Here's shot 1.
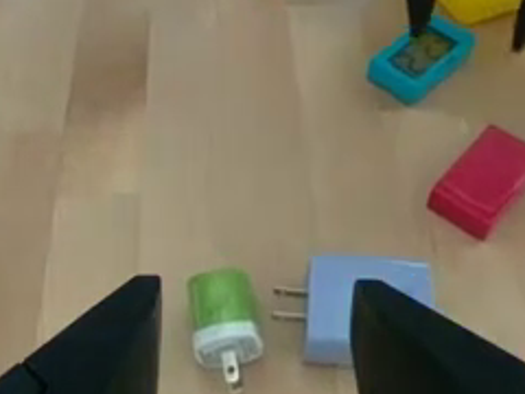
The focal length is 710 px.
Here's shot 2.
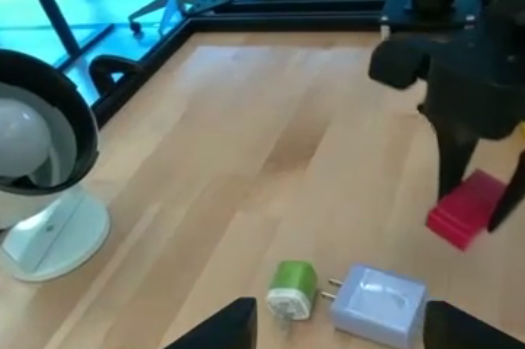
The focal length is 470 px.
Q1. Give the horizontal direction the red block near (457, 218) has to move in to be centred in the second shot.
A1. left

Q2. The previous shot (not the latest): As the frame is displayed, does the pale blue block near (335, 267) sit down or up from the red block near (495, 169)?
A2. down

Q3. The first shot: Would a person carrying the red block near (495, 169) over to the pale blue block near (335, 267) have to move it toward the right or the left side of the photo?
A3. left

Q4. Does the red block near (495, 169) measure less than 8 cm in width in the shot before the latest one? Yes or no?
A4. yes

